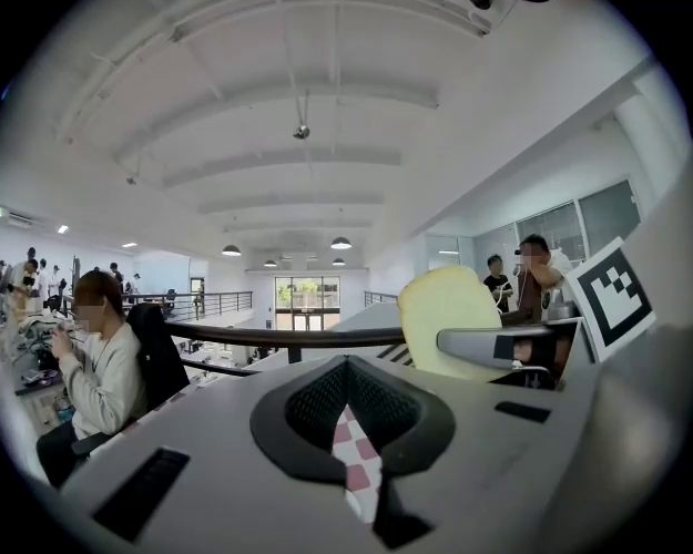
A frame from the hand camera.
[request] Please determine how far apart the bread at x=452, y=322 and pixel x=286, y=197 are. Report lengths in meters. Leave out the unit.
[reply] 4.56
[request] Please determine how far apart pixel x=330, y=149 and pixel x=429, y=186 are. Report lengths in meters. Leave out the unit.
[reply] 1.81
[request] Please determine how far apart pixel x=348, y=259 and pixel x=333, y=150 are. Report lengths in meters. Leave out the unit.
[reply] 4.41
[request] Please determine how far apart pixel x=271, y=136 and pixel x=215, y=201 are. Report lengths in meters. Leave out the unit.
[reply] 2.69
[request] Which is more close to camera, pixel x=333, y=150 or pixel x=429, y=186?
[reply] pixel x=429, y=186
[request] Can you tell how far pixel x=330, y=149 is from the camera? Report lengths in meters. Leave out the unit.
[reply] 2.52
